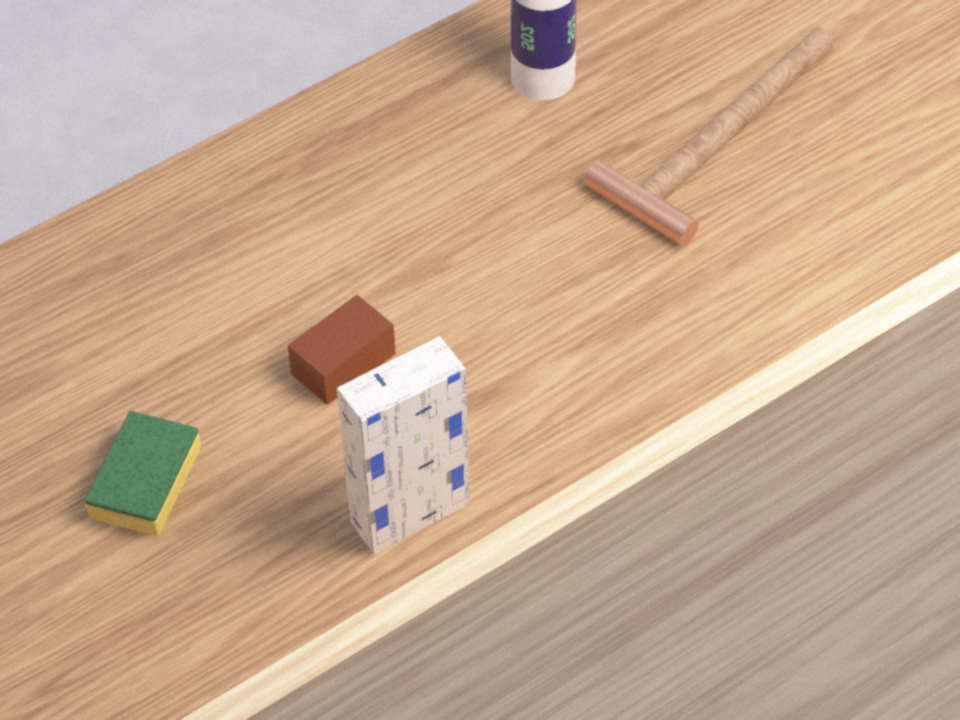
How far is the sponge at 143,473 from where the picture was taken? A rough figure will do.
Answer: approx. 2.0 m
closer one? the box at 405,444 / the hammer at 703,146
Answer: the box
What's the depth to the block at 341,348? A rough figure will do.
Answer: approx. 2.0 m
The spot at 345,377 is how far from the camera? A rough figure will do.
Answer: approx. 2.1 m
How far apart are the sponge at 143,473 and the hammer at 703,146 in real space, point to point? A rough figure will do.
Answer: approx. 0.6 m
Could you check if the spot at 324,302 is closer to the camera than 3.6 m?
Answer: yes
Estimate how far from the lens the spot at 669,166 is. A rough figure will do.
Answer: approx. 2.2 m
